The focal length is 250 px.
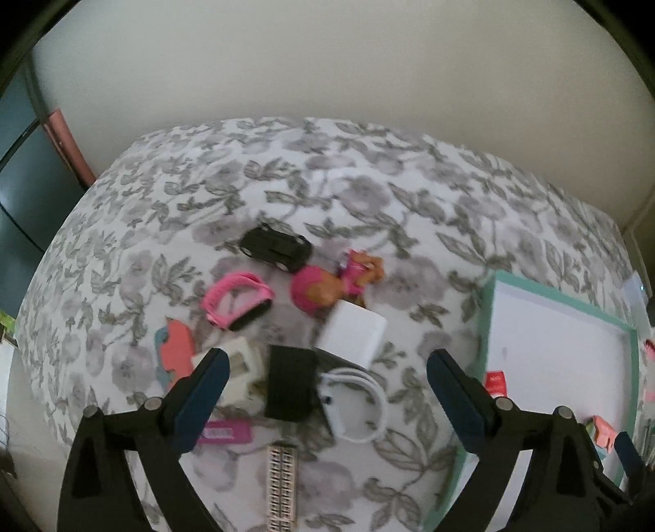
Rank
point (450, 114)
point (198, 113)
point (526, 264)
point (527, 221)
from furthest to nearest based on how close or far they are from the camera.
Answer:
point (198, 113) > point (450, 114) > point (527, 221) > point (526, 264)

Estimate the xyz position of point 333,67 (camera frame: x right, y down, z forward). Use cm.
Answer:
(1.2, -38.3, 32.9)

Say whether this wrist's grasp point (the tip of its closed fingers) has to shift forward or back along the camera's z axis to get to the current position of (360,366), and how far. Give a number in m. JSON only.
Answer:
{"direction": "forward", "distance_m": 0.041}

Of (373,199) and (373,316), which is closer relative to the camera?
(373,316)

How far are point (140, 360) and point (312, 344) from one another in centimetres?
18.8

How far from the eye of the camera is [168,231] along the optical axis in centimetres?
28.6

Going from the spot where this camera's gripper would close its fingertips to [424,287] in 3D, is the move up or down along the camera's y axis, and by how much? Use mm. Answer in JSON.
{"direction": "up", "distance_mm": 29}

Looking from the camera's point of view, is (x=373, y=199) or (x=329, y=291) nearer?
(x=329, y=291)

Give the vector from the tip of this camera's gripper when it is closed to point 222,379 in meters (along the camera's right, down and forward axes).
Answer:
(-0.046, 0.009, -0.031)

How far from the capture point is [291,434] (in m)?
0.17

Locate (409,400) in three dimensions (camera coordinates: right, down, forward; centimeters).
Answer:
(6.6, 9.4, 17.6)

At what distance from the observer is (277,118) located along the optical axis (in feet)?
1.37

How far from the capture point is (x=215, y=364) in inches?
3.77

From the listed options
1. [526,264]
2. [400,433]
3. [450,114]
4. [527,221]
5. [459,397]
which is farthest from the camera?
[450,114]

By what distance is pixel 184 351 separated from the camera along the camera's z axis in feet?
0.61

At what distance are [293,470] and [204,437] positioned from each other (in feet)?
0.25

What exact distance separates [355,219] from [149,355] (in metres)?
0.27

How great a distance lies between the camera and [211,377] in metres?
0.09

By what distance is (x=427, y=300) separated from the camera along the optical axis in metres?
0.22

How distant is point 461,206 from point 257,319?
0.27 m

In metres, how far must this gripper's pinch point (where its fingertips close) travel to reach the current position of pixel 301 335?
0.08

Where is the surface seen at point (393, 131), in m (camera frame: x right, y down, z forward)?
(0.113, -0.252, 0.359)

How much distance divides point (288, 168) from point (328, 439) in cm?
32.5

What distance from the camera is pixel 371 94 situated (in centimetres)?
35.3

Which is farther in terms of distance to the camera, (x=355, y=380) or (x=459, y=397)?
(x=355, y=380)

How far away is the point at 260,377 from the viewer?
0.17m

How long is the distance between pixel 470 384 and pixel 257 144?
1.413ft
